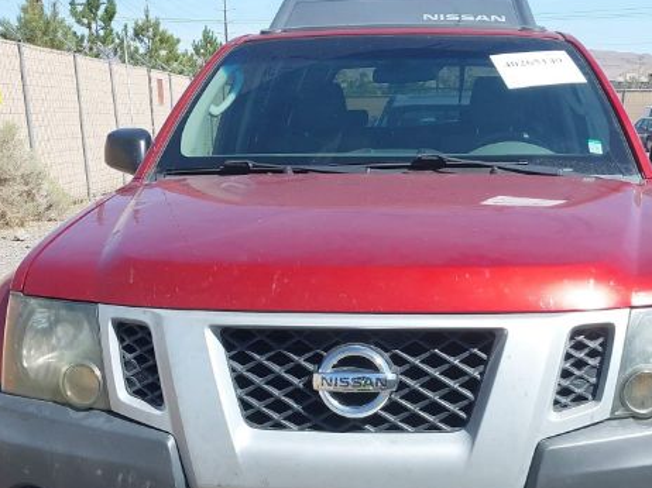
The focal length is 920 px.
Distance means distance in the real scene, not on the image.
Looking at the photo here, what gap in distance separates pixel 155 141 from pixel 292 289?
5.33 ft

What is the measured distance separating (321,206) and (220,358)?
0.63 m

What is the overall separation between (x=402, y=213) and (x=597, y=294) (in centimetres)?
60

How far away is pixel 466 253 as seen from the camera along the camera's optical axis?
2061mm

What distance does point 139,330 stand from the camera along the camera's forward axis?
6.95 feet

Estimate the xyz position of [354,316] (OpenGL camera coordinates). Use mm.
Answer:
(63, -157, -1972)

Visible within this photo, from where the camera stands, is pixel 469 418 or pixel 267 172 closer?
pixel 469 418

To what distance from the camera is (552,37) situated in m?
3.81

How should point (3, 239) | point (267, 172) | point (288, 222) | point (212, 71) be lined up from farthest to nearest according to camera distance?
1. point (3, 239)
2. point (212, 71)
3. point (267, 172)
4. point (288, 222)

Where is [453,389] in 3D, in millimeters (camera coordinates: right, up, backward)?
(281, -321, -1986)

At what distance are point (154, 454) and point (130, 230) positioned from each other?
664 mm

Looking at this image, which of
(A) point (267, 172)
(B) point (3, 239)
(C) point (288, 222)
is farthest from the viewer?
(B) point (3, 239)

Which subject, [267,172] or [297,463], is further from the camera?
[267,172]

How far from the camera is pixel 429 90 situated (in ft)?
11.5

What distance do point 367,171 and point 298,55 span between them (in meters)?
0.89

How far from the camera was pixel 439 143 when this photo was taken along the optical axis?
334cm

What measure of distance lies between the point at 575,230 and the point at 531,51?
161 cm

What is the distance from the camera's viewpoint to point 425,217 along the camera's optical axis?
233 cm

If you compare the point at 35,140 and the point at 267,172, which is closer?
the point at 267,172

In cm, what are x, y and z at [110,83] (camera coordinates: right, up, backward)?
(-419, 311, -1864)

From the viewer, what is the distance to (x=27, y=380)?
2.24m

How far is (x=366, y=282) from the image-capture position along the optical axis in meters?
1.99

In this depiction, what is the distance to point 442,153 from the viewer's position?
3275 mm
